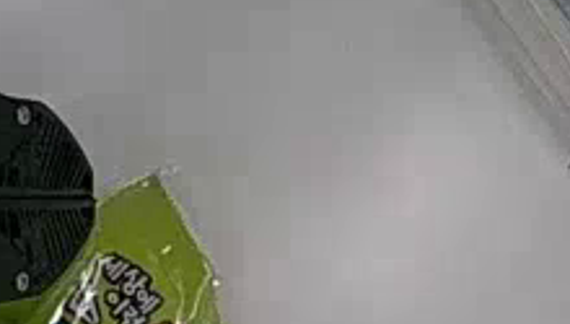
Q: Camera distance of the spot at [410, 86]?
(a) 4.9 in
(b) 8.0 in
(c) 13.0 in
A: c
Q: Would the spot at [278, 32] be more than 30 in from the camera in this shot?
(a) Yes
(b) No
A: b
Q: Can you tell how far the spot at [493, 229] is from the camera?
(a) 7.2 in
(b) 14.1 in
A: b
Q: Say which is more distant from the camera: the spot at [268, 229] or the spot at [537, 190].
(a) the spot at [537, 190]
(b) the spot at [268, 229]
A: a
